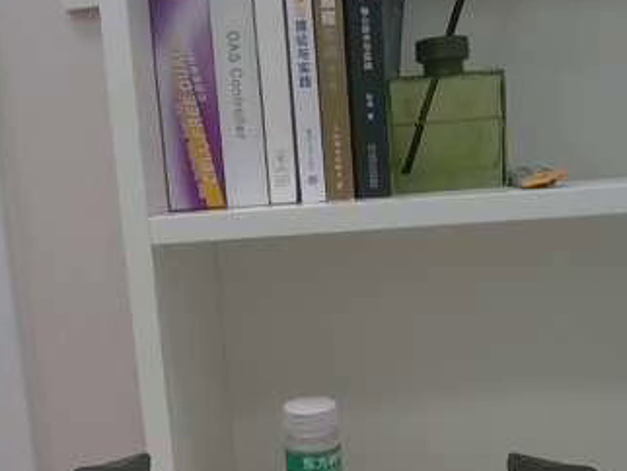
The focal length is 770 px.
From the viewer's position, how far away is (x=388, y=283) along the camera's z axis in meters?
0.74

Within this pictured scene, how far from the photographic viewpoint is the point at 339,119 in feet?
1.78

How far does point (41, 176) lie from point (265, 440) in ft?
1.13

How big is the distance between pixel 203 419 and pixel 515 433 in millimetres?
317

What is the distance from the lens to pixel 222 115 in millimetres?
553

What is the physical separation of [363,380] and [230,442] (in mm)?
145

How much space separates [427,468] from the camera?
75.5cm

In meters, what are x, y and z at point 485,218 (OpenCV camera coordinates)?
(0.109, -0.010, 0.492)

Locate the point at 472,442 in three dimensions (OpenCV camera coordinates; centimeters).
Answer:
(15.7, 20.6, 75.1)

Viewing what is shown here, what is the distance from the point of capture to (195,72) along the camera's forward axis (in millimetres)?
552

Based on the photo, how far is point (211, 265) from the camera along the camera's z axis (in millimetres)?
715

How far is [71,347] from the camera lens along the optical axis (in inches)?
30.34

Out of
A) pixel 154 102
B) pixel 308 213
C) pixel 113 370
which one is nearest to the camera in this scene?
pixel 308 213

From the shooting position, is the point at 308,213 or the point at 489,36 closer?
the point at 308,213

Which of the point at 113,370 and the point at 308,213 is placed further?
the point at 113,370

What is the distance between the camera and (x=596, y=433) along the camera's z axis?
74.5 cm

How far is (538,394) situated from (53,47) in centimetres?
57.7

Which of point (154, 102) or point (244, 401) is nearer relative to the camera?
point (154, 102)

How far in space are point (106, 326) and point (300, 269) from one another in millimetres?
207

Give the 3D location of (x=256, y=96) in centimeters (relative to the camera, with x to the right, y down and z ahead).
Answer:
(-4.1, -9.8, 54.9)

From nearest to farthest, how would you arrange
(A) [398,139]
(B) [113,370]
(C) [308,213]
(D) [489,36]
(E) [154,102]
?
(C) [308,213]
(E) [154,102]
(A) [398,139]
(D) [489,36]
(B) [113,370]

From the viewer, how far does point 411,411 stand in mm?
751

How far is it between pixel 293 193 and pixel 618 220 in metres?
0.34
